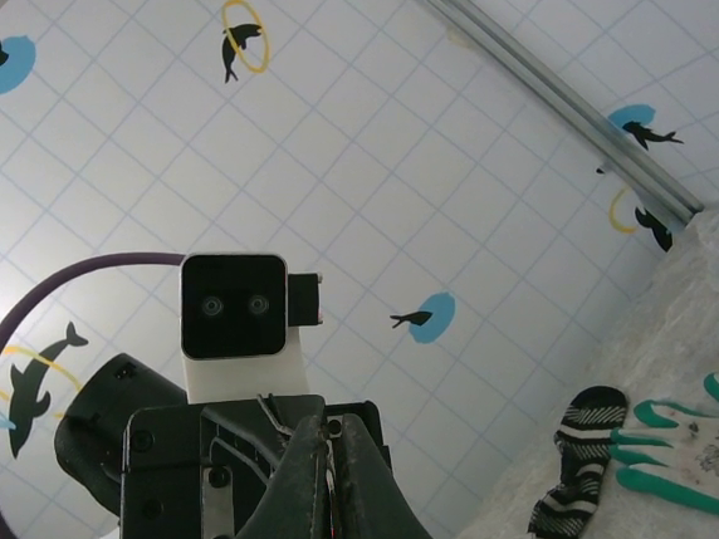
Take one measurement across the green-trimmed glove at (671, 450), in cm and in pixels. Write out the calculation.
Actual span ≈ 8.8 cm
Opposite edges: (658, 497), (684, 406)
Span in pixels = √((684 - 658)² + (497 - 406)²) = 95 px
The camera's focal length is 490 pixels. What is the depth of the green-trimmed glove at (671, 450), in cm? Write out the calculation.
Depth = focal length · actual span / span in pixels = 490 · 8.8 / 95 = 45.4 cm
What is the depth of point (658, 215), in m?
0.75
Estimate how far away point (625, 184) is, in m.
0.76
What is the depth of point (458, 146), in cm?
73.4
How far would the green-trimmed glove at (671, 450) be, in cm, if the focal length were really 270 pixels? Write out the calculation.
Depth = focal length · actual span / span in pixels = 270 · 8.8 / 95 = 25.0 cm
